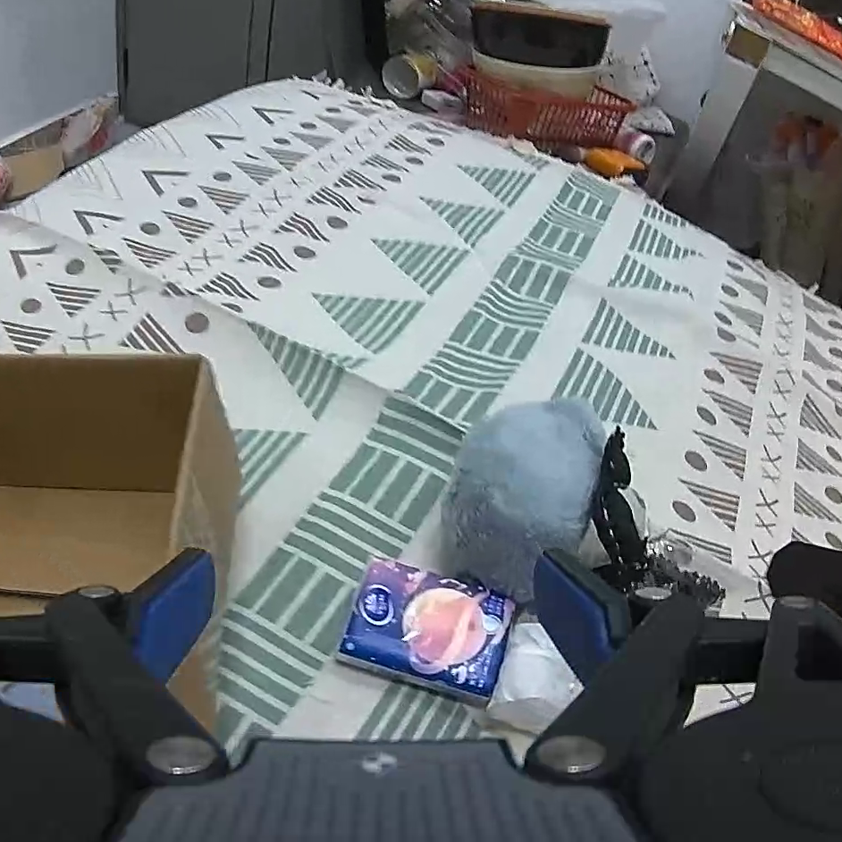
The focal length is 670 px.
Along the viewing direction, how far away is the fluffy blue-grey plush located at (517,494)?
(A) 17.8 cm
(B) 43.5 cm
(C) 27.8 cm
C
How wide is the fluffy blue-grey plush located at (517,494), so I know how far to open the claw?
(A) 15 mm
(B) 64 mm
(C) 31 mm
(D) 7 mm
B
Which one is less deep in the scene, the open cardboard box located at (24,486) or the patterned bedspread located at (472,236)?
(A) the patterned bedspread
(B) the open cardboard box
B
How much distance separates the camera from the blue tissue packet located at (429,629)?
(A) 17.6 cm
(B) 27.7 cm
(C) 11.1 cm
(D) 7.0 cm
B
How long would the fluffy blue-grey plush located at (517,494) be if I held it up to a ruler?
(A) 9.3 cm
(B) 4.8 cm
A
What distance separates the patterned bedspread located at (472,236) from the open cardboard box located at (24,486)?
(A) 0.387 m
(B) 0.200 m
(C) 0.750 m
A
